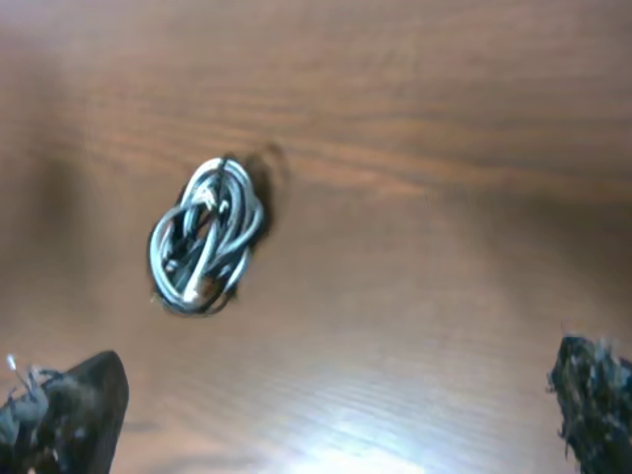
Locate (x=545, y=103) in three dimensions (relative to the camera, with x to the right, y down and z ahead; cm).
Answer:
(13.5, -7.8, 24.4)

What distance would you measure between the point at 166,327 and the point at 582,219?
0.280 meters

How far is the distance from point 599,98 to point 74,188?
0.415 meters

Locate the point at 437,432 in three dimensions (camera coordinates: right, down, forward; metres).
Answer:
(0.066, 0.106, 0.229)

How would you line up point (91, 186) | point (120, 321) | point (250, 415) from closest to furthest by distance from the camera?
1. point (250, 415)
2. point (120, 321)
3. point (91, 186)

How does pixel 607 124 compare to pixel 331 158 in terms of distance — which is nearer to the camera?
pixel 607 124

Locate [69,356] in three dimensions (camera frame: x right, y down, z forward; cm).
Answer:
(-19.9, 9.6, 34.9)

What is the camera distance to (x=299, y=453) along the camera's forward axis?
0.256m

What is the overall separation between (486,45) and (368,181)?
114 millimetres

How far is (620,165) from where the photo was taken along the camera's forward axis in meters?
0.222

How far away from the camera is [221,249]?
27.8 centimetres

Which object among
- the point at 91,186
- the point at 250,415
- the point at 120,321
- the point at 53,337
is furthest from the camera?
the point at 91,186

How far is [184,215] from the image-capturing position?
11.72 inches

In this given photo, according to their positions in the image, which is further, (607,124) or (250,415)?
(250,415)

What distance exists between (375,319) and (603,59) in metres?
0.199

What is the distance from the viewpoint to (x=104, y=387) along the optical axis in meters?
0.088

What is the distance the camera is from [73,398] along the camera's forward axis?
78 millimetres

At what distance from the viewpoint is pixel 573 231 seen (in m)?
0.224

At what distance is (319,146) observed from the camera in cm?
30.0

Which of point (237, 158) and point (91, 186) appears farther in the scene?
point (91, 186)

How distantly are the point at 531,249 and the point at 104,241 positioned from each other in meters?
0.324

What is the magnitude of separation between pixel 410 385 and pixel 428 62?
20.5 centimetres

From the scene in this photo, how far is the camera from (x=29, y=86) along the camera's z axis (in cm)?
46.4
